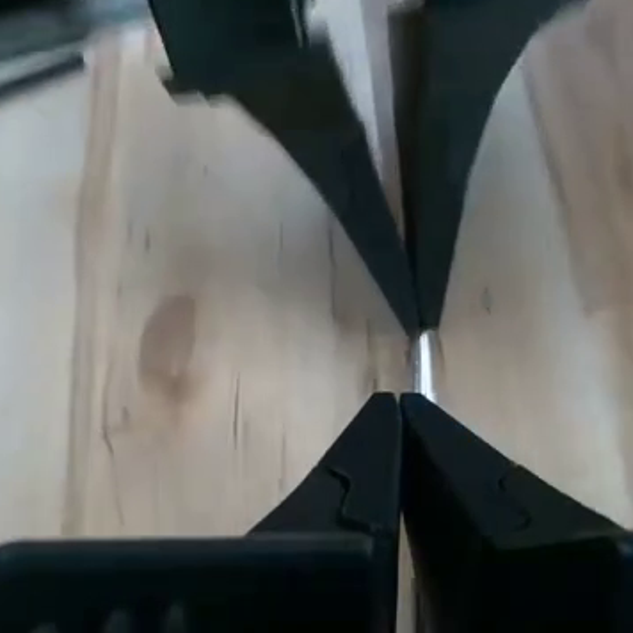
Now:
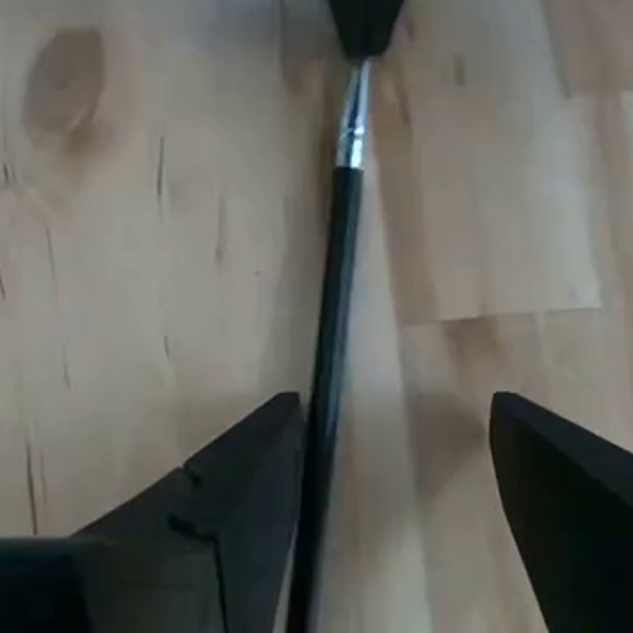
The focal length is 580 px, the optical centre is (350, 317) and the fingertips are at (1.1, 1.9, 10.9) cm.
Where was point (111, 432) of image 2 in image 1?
out of view
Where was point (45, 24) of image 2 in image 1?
[154, 294]
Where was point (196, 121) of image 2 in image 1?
[266, 364]
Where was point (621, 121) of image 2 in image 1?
out of view
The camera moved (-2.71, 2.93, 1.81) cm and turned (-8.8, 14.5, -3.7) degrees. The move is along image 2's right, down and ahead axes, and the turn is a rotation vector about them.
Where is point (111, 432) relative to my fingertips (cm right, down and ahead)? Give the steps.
Match in image 1: out of view, so can't triangulate
Estimated depth ≈ 10.9 cm
Right of the camera = (x - centre x) * depth / focal length = (111 - 350) * 10.9 / 580 = -4.5 cm
Down from the camera = (y - centre y) * depth / focal length = (432 - 317) * 10.9 / 580 = 2.2 cm
From the fingertips = (right, down, depth) - fingertips = (-4.5, 2.2, 10.9) - (1.1, 1.9, 10.9) = (-5.6, 0.3, 0.0) cm
Between the fingers? no
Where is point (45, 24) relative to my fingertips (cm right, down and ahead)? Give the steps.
Match in image 1: (154, 294)
Lens distortion: small
With the camera's turn undone = (154, 294) rotated by (8.8, -14.5, 3.7) degrees = (-31, 174)
Disparity in y = 174 - 24 = 150 px
Pixels from centre = 174 - 317 = -143 px
Depth = (focal length * move down - pixels from centre * move ahead) / disparity = (580 * 2.93 - (-143) * 1.81) / 150 = (1699.4 - (-258.83)) / 150 = 1958.23 / 150 = 13.1 cm
Right of the camera = (x - centre x) * depth / focal length = (45 - 350) * 13.1 / 580 = -6.9 cm
Down from the camera = (y - centre y) * depth / focal length = (24 - 317) * 13.1 / 580 = -6.6 cm
From the fingertips = (right, down, depth) - fingertips = (-6.9, -6.6, 13.1) - (1.1, 1.9, 10.9) = (-8.0, -8.5, 2.2) cm
Between the fingers? no
